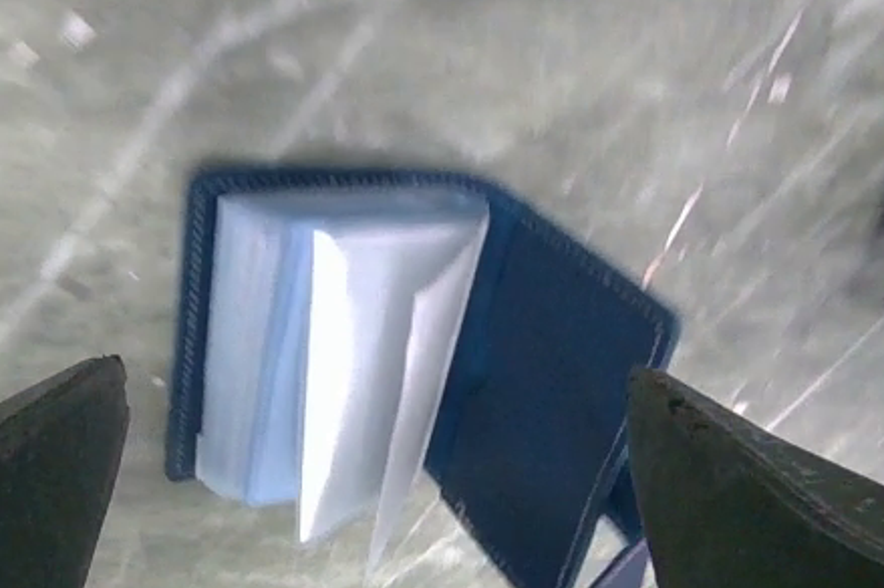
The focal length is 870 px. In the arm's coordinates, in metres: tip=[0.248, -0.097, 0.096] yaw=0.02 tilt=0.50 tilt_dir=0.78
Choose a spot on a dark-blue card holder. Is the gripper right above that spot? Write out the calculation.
Dark-blue card holder: pixel (562, 327)
Going straight down, the gripper lands at: (253, 169)
Error right in the image ≈ 0.069 m
Error up in the image ≈ -0.036 m
Image right, in the arm's axes = (cos(yaw), sin(yaw)) = (cos(0.02), sin(0.02)) = (1.000, 0.020)
Image up, in the arm's axes = (-sin(yaw), cos(yaw)) = (-0.020, 1.000)
Move = error right × image right + error up × image up = 0.069 × (1.000, 0.020) + (-0.036) × (-0.020, 1.000) = (0.070, -0.035) m
Goal = tip + move = (0.248, -0.097) + (0.070, -0.035) = (0.318, -0.132) m
Distance to move = √(0.070² + (-0.035)²) = 0.078 m
Lined up (within 0.02 m)? 0.078 ≥ 0.02, so no
